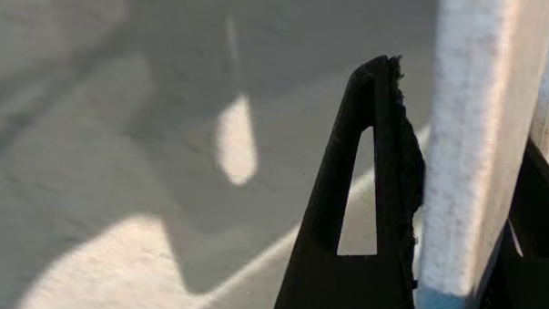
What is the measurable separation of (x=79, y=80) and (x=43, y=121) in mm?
16

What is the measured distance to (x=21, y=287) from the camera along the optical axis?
0.210 m

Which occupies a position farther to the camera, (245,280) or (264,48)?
(245,280)

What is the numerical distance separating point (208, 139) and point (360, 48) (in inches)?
2.95

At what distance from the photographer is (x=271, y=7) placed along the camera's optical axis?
0.205m

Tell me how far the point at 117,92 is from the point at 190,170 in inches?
1.87

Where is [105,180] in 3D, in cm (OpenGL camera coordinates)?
(-5.5, -0.8, -20.5)

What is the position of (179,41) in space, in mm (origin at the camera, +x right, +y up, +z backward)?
(-30, 36, -191)

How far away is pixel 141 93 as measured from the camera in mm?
194

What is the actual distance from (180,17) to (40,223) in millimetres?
78

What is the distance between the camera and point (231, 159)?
234 millimetres

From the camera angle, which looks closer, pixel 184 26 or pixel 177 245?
pixel 184 26

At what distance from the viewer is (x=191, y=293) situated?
26.4 cm

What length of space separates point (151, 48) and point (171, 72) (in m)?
0.012

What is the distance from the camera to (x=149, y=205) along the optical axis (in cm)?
22.3

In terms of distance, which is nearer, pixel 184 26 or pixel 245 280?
pixel 184 26

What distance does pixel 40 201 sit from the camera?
0.641ft

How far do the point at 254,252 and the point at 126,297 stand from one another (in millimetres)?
59

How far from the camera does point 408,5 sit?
25.0cm

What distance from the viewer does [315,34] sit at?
0.225 metres

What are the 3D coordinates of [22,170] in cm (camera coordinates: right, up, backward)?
(-7.3, -0.4, -18.6)
